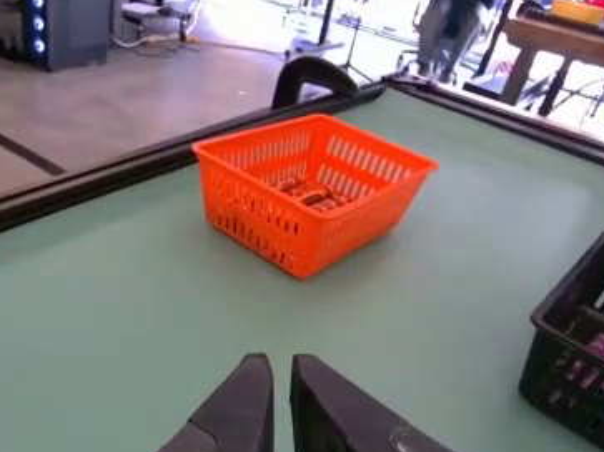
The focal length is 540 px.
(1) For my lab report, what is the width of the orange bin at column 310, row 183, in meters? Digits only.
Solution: 0.171
